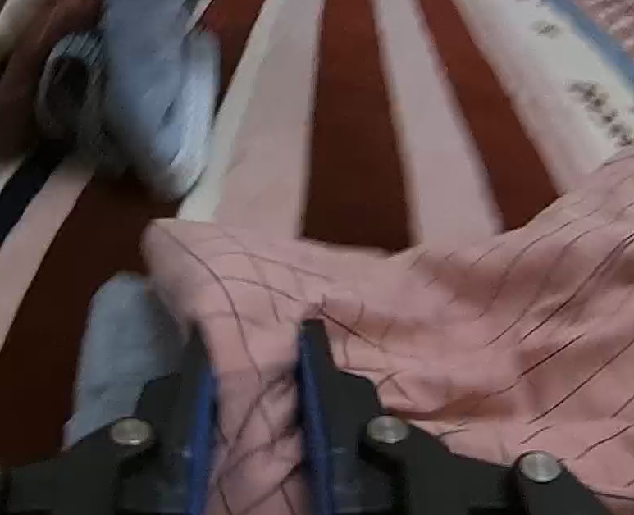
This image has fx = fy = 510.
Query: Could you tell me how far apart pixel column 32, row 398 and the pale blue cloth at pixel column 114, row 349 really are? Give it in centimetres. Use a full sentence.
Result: The straight-line distance between pixel column 32, row 398 and the pale blue cloth at pixel column 114, row 349 is 6.3 centimetres.
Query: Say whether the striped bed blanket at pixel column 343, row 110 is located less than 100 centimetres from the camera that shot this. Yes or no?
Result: Yes.
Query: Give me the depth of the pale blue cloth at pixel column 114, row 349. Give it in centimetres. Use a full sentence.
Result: The camera is separated from the pale blue cloth at pixel column 114, row 349 by 20.0 centimetres.
